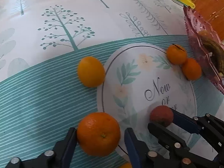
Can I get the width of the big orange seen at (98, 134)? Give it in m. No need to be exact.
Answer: 0.04
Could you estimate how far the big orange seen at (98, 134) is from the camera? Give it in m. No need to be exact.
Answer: 0.10
